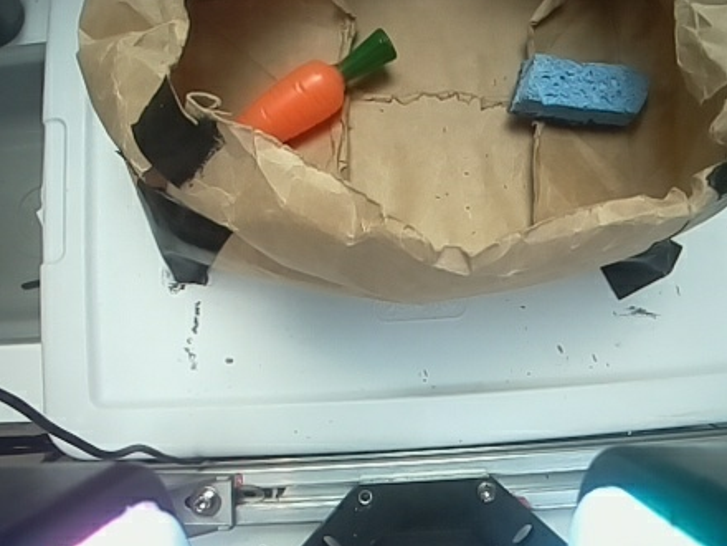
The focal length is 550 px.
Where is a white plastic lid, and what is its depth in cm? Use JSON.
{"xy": [435, 364], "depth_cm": 28.6}
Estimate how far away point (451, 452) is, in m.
0.282
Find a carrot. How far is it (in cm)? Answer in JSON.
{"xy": [306, 93], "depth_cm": 28.0}
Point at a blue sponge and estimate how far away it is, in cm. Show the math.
Pixel: (580, 88)
Edge pixels: (517, 84), (645, 102)
Apparent size = √((645 - 517)² + (102 - 84)²) = 129 px
True size ≈ 6.7 cm
Distance from the camera = focal length · true size / apparent size = 550 · 6.7 / 129 = 28.6 cm
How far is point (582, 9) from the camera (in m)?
0.294
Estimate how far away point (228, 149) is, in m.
0.177
